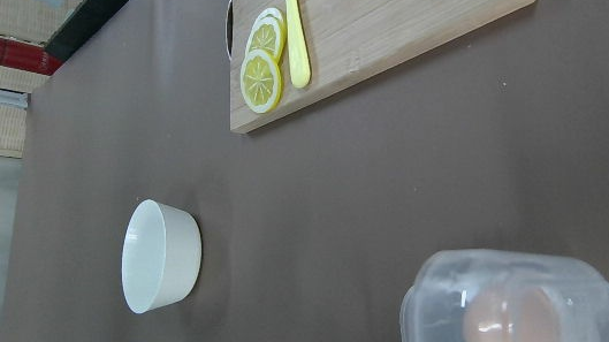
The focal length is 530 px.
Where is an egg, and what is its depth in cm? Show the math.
Position in the image: (502, 321)
Opposite edges: (464, 329), (559, 332)
Apparent span = sqrt((559 - 464)^2 + (332 - 329)^2) = 95 px
Real span ≈ 4.1 cm
Depth = focal length * real span / apparent span = 530 * 4.1 / 95 = 22.9 cm
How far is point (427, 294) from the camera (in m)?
0.28
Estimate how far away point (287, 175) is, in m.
0.48
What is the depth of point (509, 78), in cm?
32.1
